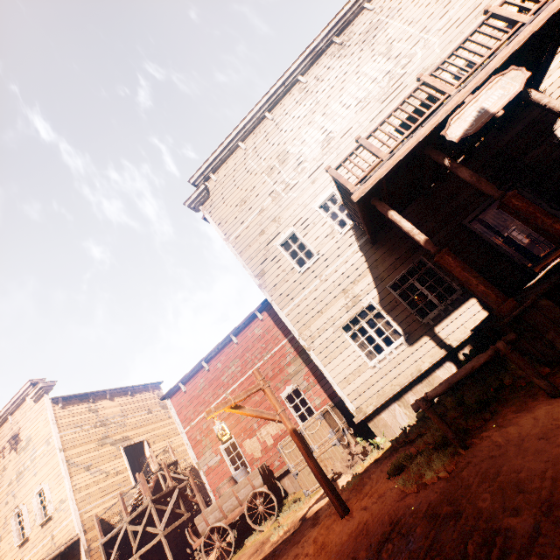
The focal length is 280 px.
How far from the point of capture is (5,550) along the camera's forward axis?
14719 mm

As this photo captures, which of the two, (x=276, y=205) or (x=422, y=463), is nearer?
(x=422, y=463)

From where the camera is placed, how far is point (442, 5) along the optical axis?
10070 mm

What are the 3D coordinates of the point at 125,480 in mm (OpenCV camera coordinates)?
(-8825, 11475, 16000)

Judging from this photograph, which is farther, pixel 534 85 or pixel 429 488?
pixel 534 85

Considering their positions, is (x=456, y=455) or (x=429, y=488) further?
(x=456, y=455)

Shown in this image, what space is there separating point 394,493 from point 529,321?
3.86m

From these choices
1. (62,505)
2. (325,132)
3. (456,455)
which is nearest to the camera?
(456,455)

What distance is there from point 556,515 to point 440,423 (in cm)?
228

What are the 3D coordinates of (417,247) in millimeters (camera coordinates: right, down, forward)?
(4284, -1020, 8703)

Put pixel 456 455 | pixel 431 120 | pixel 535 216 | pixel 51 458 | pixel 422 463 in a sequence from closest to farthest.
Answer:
pixel 456 455 < pixel 422 463 < pixel 535 216 < pixel 431 120 < pixel 51 458

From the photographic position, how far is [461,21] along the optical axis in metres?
9.63

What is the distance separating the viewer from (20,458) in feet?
51.9

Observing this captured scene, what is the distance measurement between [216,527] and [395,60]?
709 inches

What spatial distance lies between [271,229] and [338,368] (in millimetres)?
5681

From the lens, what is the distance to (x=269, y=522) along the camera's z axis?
9508mm

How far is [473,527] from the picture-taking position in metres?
2.82

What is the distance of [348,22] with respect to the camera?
11539mm

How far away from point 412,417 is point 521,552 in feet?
20.5

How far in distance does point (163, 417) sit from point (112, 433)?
4068 mm

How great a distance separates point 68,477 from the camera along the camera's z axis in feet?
46.4

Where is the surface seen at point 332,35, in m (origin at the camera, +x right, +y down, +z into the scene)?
(2.16, -10.15, 11.62)

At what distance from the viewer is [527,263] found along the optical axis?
1602 centimetres
